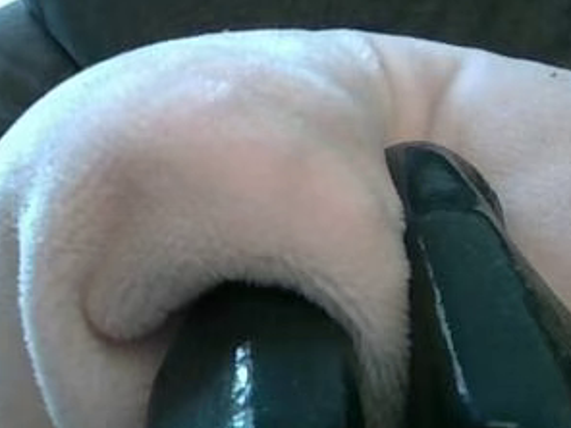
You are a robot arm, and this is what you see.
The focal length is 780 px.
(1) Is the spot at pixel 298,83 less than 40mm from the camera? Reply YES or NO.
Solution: NO
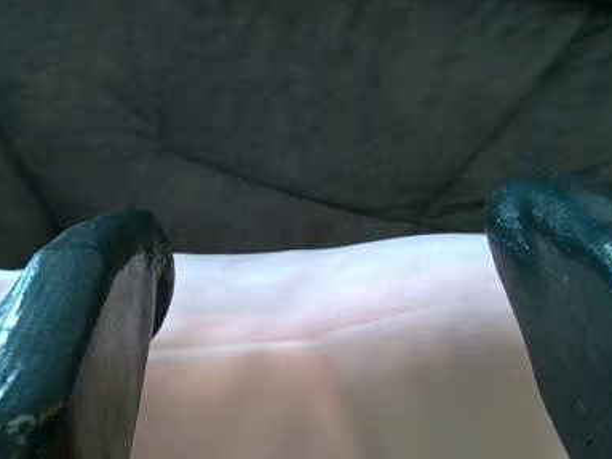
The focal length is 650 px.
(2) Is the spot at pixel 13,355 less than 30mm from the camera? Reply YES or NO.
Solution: NO
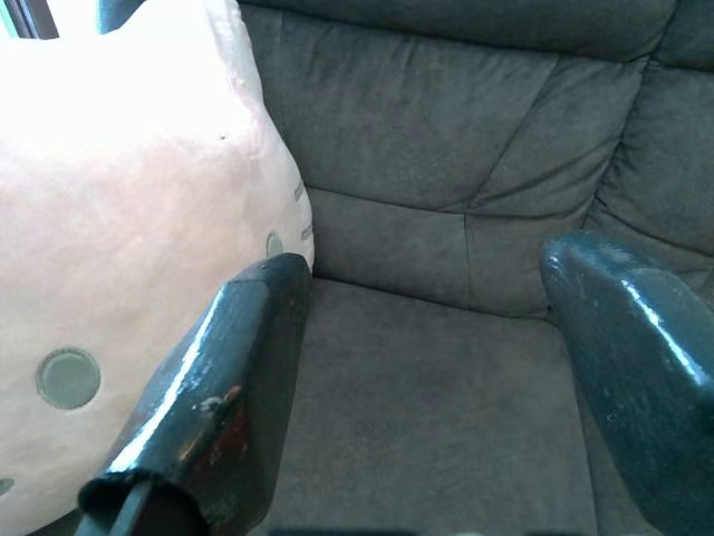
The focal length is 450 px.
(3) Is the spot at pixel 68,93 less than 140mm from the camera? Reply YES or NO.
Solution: NO
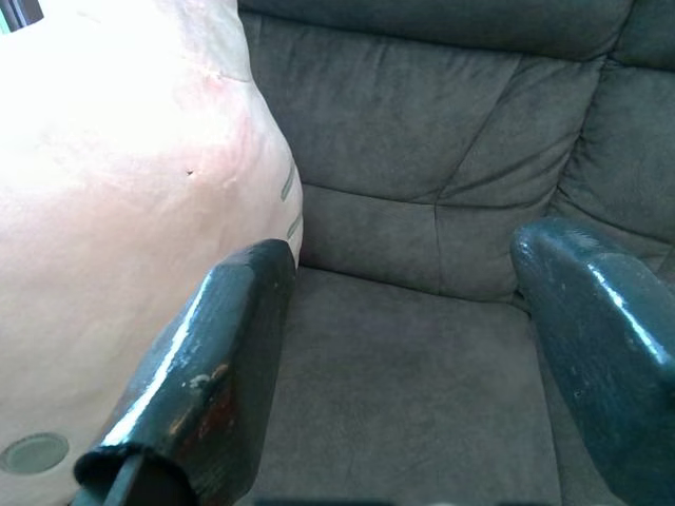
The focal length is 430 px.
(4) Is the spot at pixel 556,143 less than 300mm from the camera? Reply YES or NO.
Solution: NO
